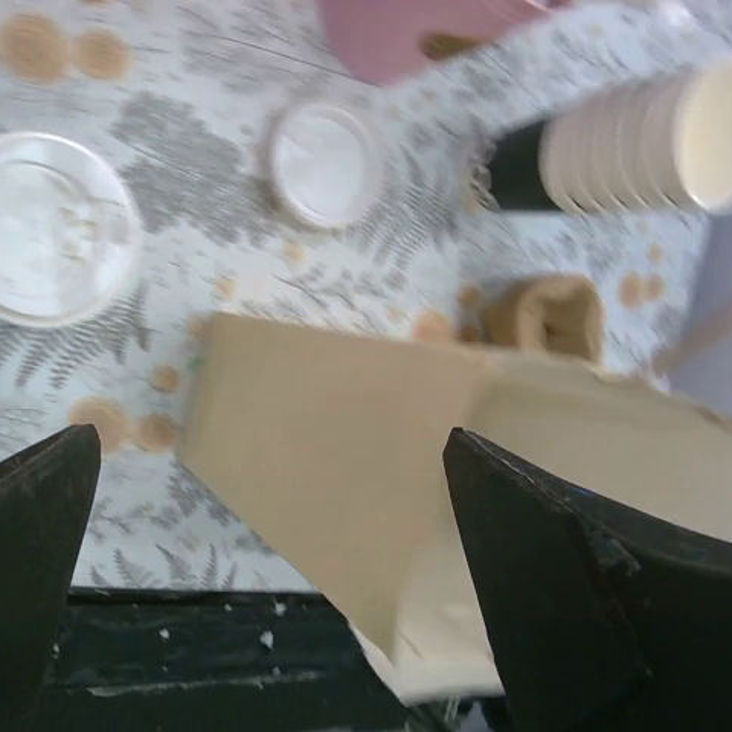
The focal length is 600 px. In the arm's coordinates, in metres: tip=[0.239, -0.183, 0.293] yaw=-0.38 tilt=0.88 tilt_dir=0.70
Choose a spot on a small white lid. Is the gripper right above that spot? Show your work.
Small white lid: at (325, 148)
Spot straight below the gripper: (68, 349)
Error right in the image ≈ 0.184 m
Error up in the image ≈ 0.143 m
Image right, in the arm's axes = (cos(yaw), sin(yaw)) = (cos(-0.38), sin(-0.38)) = (0.929, -0.371)
Image up, in the arm's axes = (-sin(yaw), cos(yaw)) = (0.371, 0.929)
Move = error right × image right + error up × image up = 0.184 × (0.929, -0.371) + 0.143 × (0.371, 0.929) = (0.224, 0.065) m
Goal = tip + move = (0.239, -0.183) + (0.224, 0.065) = (0.463, -0.118) m
Distance to move = √(0.224² + 0.065²) = 0.233 m
Lined up (within 0.02 m)? 0.233 ≥ 0.02, so no
